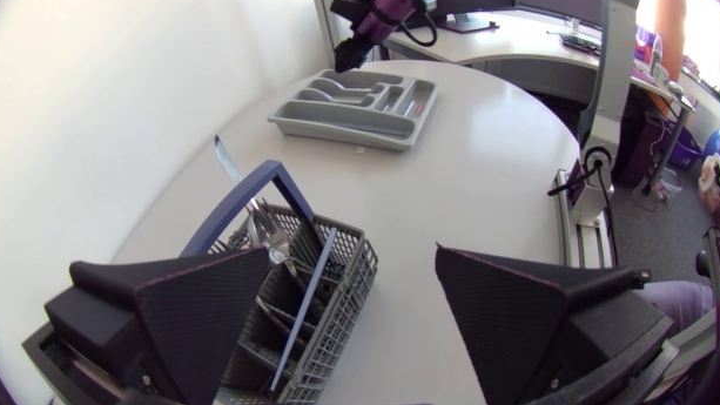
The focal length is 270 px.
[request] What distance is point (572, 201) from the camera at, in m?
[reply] 0.323 meters
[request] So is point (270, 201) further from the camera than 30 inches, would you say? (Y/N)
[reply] N
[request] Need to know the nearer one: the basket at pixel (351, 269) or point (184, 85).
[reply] the basket at pixel (351, 269)
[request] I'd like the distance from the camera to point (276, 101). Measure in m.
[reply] 0.777 meters
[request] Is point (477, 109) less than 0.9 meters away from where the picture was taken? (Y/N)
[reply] Y
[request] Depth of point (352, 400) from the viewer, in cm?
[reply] 25.4 centimeters
